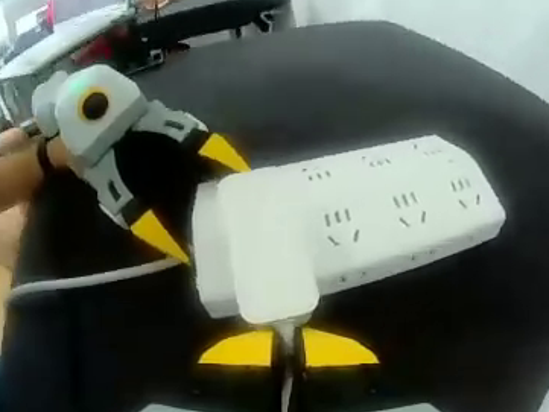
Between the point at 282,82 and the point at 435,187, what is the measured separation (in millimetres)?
282

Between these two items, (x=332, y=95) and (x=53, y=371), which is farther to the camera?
(x=332, y=95)

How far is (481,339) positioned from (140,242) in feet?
0.813

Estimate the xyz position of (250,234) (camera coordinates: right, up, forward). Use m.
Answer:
(-0.011, -0.013, 0.141)

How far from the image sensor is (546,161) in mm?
247

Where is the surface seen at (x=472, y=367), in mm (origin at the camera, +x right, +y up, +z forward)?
(109, -94, 141)

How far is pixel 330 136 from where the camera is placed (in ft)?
1.022

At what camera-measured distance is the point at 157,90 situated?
453 mm

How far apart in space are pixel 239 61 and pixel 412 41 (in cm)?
33.2

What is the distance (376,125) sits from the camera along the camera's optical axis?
31.6cm

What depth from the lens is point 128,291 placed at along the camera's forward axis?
207 millimetres

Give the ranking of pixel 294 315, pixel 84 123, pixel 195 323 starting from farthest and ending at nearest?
pixel 84 123
pixel 195 323
pixel 294 315

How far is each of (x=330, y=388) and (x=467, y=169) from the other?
0.193 meters

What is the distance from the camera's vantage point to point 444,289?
180 mm

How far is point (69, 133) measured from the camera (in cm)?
20.6

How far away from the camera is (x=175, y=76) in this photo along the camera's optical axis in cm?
48.4

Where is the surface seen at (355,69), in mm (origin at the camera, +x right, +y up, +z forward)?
(116, 198, 428)

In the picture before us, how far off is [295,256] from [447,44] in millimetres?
611

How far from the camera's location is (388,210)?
19.0cm

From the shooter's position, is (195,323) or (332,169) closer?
(195,323)

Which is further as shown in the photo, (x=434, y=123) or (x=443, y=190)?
(x=434, y=123)

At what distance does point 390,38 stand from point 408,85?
233mm

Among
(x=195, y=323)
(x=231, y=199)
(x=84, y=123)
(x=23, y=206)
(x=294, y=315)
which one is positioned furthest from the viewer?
(x=23, y=206)
